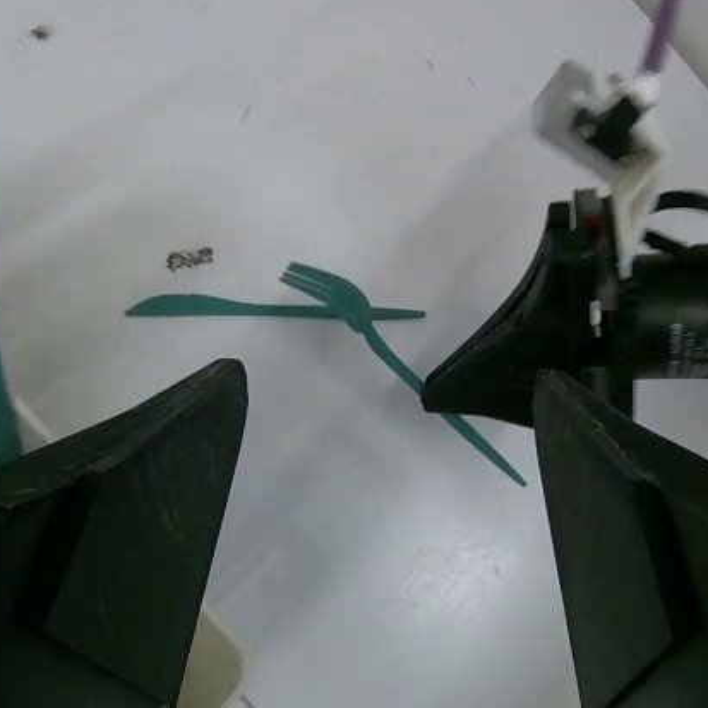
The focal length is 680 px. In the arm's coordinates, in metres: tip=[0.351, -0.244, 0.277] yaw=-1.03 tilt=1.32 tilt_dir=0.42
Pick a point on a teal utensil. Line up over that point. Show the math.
Teal utensil: at (323, 287)
Where the gripper would land: (200, 505)
Error right in the picture ≈ 0.058 m
Error up in the picture ≈ 0.140 m
Picture right, in the arm's axes = (cos(yaw), sin(yaw)) = (cos(-1.03), sin(-1.03)) = (0.515, -0.857)
Picture up, in the arm's axes = (-sin(yaw), cos(yaw)) = (0.857, 0.515)
Move = error right × picture right + error up × picture up = 0.058 × (0.515, -0.857) + 0.140 × (0.857, 0.515) = (0.150, 0.022) m
Target = tip + move = (0.351, -0.244) + (0.150, 0.022) = (0.501, -0.222) m
Distance to move = √(0.150² + 0.022²) = 0.152 m
Lined up before the move (within 0.02 m)? 0.152 ≥ 0.02, so no
